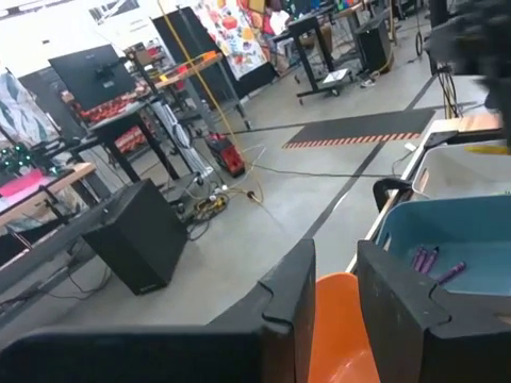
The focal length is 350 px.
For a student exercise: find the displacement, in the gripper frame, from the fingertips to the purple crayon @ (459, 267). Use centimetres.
19.8 to the right, 19.7 down, 30.9 forward
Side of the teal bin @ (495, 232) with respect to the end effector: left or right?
right
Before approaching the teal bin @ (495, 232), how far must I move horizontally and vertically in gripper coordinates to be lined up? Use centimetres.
25.1 to the right, 15.5 down
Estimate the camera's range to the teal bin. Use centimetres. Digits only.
47.3
